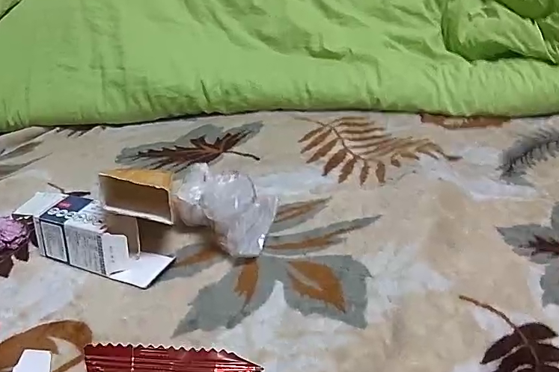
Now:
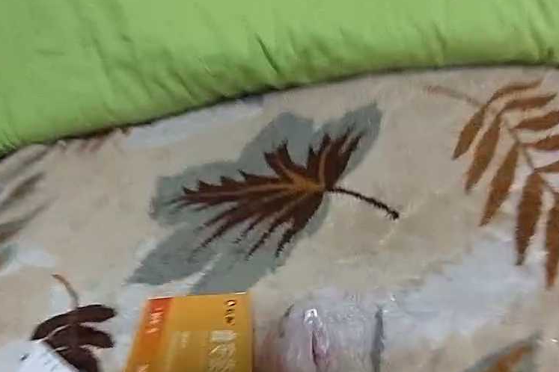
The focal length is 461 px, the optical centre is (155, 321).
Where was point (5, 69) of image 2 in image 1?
[33, 71]
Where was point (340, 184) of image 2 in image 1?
[230, 150]
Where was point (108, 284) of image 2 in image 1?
[85, 185]
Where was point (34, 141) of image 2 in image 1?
[37, 124]
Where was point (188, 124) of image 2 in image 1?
[146, 127]
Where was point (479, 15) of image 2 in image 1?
[336, 80]
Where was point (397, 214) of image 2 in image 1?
[259, 159]
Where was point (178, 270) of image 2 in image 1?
hidden
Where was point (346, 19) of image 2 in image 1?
[256, 77]
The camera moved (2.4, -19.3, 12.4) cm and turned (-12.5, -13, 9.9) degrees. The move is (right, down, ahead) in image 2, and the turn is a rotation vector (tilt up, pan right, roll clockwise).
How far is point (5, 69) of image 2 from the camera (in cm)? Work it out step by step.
Match in image 1: (33, 71)
Lens distortion: too large to triangulate
Depth by eye ~ 36.4 cm
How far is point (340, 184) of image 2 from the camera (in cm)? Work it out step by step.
Match in image 1: (230, 150)
Lens distortion: too large to triangulate
Depth by eye ~ 22.2 cm
